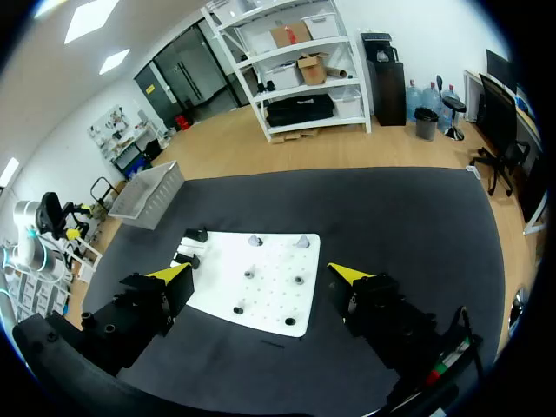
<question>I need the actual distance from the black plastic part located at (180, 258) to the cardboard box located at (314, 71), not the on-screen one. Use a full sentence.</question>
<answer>As the crow flies, the black plastic part located at (180, 258) to the cardboard box located at (314, 71) is 165 cm.</answer>
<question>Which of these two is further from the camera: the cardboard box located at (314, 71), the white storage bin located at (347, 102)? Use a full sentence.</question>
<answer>In terms of distance to the camera, between the cardboard box located at (314, 71) and the white storage bin located at (347, 102) the larger belongs to the white storage bin.</answer>
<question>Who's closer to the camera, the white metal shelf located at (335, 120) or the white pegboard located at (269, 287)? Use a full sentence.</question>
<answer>For the white metal shelf located at (335, 120) versus the white pegboard located at (269, 287), closer to the camera is the white pegboard.</answer>
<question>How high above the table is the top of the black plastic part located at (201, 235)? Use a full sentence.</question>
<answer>Measured up from the table, the highest point of the black plastic part located at (201, 235) is at 3 cm.</answer>
